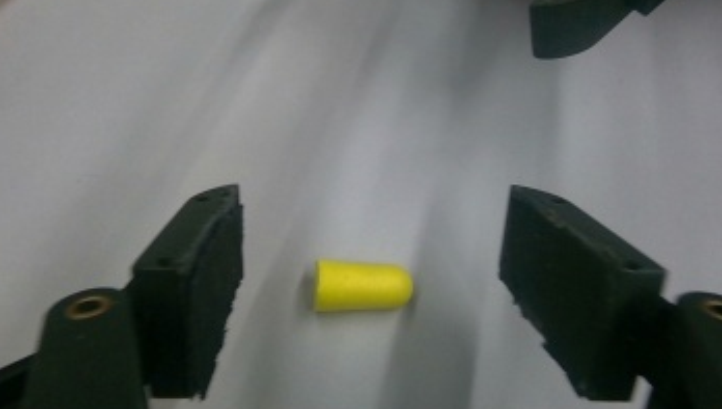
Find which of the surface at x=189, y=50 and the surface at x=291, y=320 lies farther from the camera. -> surface at x=189, y=50
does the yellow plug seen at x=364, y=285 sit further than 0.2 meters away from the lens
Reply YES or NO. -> NO.
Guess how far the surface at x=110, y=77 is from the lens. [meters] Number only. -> 0.148
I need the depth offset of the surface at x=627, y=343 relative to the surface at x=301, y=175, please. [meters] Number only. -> -0.067
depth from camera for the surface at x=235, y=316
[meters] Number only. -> 0.111
